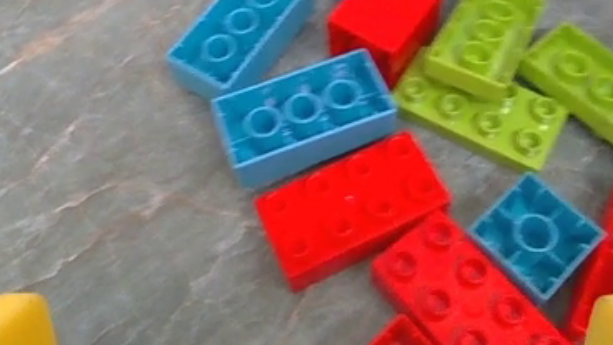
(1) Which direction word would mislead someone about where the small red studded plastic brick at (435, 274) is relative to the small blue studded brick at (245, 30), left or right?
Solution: left
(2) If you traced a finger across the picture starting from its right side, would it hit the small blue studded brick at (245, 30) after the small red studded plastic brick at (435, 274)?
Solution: yes
